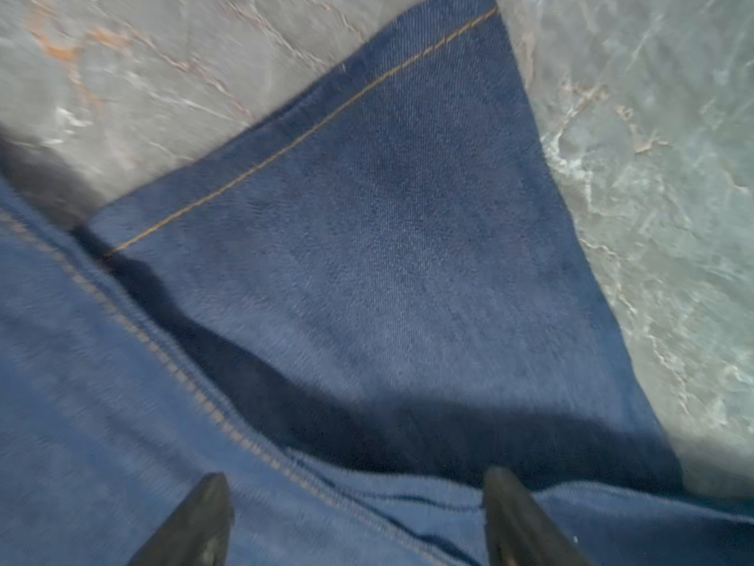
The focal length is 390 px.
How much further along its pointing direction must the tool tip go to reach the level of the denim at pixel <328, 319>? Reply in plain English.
Depth-wise, along the approach, the denim at pixel <328, 319> lies in front of the fingers by 7 cm.
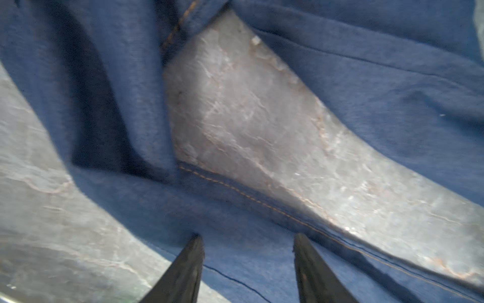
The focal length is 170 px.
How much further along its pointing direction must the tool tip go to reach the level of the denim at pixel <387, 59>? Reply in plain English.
Depth-wise, along the approach, the denim at pixel <387, 59> lies in front of the fingers by 5 cm.
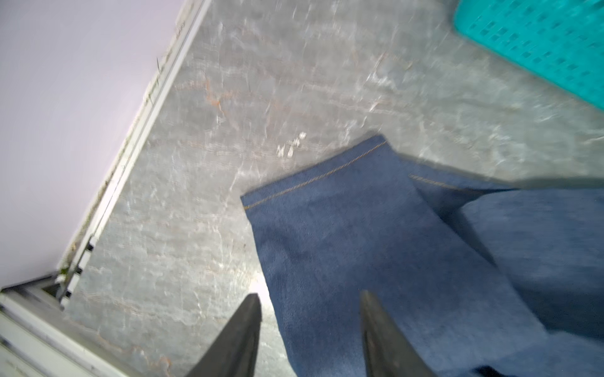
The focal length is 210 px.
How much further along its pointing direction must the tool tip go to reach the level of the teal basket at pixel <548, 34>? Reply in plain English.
Depth-wise, along the approach, the teal basket at pixel <548, 34> lies in front of the fingers by 14 cm.
